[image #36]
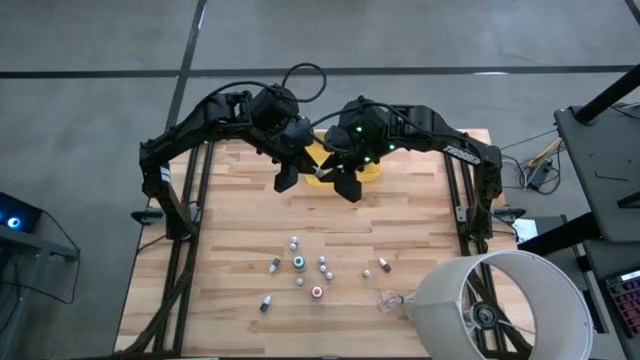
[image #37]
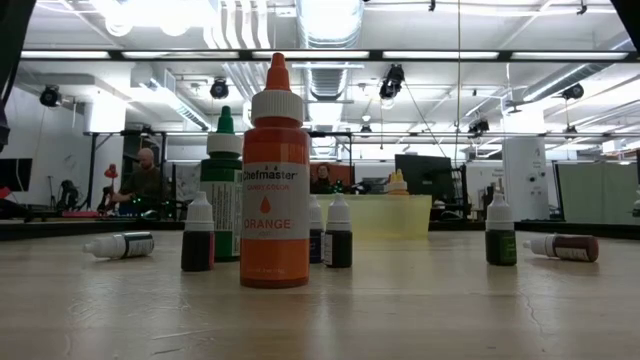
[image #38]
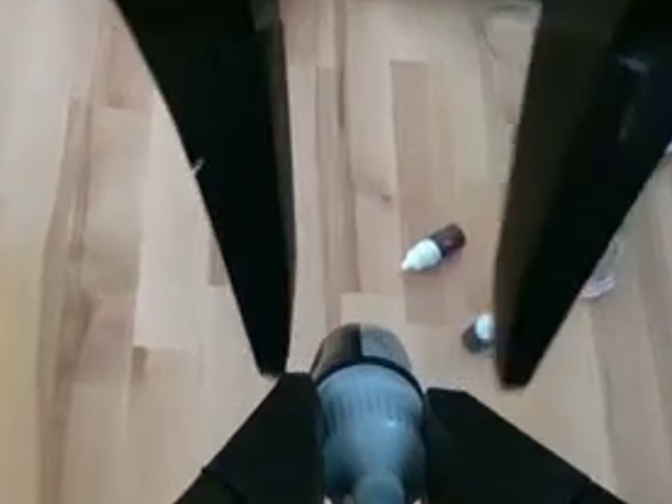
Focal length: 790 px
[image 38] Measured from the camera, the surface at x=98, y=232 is 503 mm away.
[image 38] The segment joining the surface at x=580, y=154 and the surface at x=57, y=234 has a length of 447 mm.
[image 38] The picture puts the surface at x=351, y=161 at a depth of 569 mm.
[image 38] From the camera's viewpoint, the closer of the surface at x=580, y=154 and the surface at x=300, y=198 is the surface at x=580, y=154.
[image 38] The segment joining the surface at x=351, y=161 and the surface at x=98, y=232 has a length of 184 mm.
